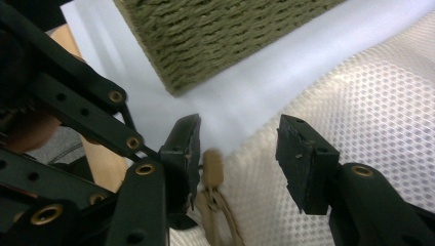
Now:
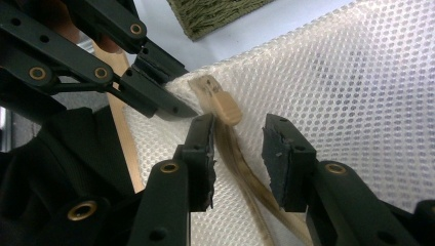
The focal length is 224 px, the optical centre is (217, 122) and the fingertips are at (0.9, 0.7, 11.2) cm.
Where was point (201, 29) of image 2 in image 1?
[183, 85]
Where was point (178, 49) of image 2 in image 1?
[159, 107]
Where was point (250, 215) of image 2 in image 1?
out of view
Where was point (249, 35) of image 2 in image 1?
[231, 90]
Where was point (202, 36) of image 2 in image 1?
[184, 92]
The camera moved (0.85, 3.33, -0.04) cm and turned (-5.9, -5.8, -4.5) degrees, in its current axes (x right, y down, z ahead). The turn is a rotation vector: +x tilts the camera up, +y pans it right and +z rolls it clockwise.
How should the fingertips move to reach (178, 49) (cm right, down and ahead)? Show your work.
Same point in image 1: (159, 107)
Lens distortion: small
Without the rotation = (159, 107) rotated by (5.9, 5.8, 4.5) degrees = (184, 81)
Disparity in y = 81 - 49 = 32 px
Pixels from centre = 81 - 122 = -41 px
Depth = (focal length * move down - pixels from centre * move ahead) / disparity = (224 * 3.33 - (-41) * (-0.04)) / 32 = (745.92 - 1.64) / 32 = 744.28 / 32 = 23.3 cm
Right of the camera = (x - centre x) * depth / focal length = (178 - 217) * 23.3 / 224 = -4.1 cm
Down from the camera = (y - centre y) * depth / focal length = (49 - 122) * 23.3 / 224 = -7.6 cm
Offset = (right, down, depth) - fingertips = (-4.1, -7.6, 23.3) - (0.9, 0.7, 11.2) = (-5.0, -8.3, 12.1) cm
Is that point where the fingertips would close? no
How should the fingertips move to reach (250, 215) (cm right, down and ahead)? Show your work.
Same point in image 1: out of view, so can't triangulate
Estimated depth ~ 14.6 cm
Right of the camera = (x - centre x) * depth / focal length = (250 - 217) * 14.6 / 224 = 2.2 cm
Down from the camera = (y - centre y) * depth / focal length = (215 - 122) * 14.6 / 224 = 6.1 cm
Offset = (right, down, depth) - fingertips = (2.2, 6.1, 14.6) - (0.9, 0.7, 11.2) = (1.3, 5.4, 3.4) cm
Is that point where the fingertips would close? no
